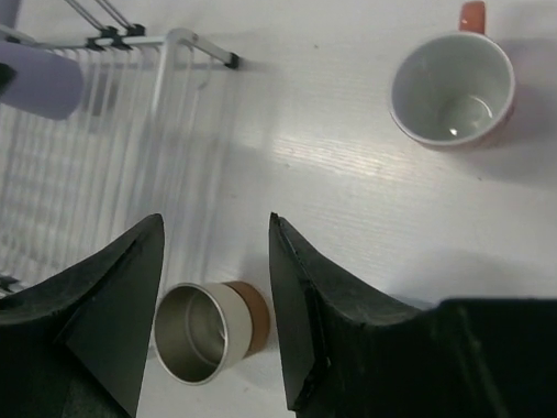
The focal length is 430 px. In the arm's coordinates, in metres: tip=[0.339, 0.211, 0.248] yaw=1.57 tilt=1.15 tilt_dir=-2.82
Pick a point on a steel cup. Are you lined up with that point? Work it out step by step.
Steel cup: pixel (199, 333)
Going straight down, the gripper lands at: (396, 238)
Offset right in the picture ≈ -0.168 m
Offset up in the picture ≈ -0.085 m
Picture right, in the arm's axes = (cos(yaw), sin(yaw)) = (cos(1.57), sin(1.57)) = (0.001, 1.000)
Picture up, in the arm's axes = (-sin(yaw), cos(yaw)) = (-1.000, 0.001)
Move = offset right × picture right + offset up × picture up = -0.168 × (0.001, 1.000) + (-0.085) × (-1.000, 0.001) = (0.085, -0.168) m
Goal = tip + move = (0.339, 0.211) + (0.085, -0.168) = (0.424, 0.043) m
Distance to move = √(0.085² + (-0.168)²) = 0.188 m
Lined up (within 0.02 m)? 0.188 ≥ 0.02, so no
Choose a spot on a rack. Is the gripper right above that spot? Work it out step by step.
Rack: pixel (89, 175)
Going straight down, the gripper lands at: (396, 238)
Offset right in the picture ≈ -0.374 m
Offset up in the picture ≈ 0.083 m
Picture right, in the arm's axes = (cos(yaw), sin(yaw)) = (cos(1.57), sin(1.57)) = (0.001, 1.000)
Picture up, in the arm's axes = (-sin(yaw), cos(yaw)) = (-1.000, 0.001)
Move = offset right × picture right + offset up × picture up = -0.374 × (0.001, 1.000) + 0.083 × (-1.000, 0.001) = (-0.083, -0.374) m
Goal = tip + move = (0.339, 0.211) + (-0.083, -0.374) = (0.256, -0.163) m
Distance to move = √((-0.083)² + (-0.374)²) = 0.383 m
Lined up (within 0.02 m)? 0.383 ≥ 0.02, so no
